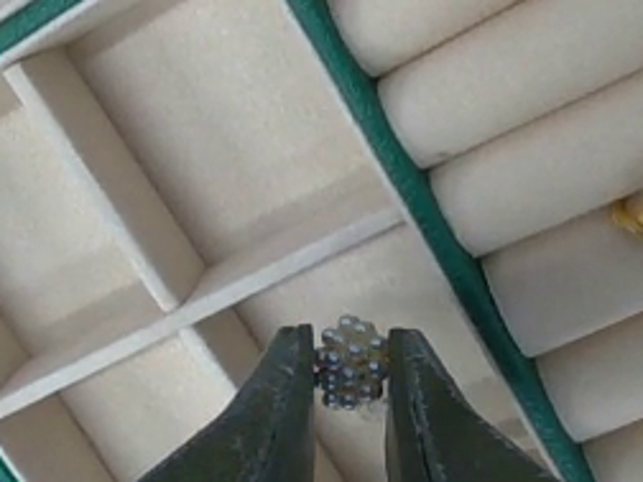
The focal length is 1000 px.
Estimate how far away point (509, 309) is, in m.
0.145
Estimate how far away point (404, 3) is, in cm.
13.4
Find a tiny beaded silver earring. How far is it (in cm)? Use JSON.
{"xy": [358, 350], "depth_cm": 14.9}
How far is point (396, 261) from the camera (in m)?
0.164
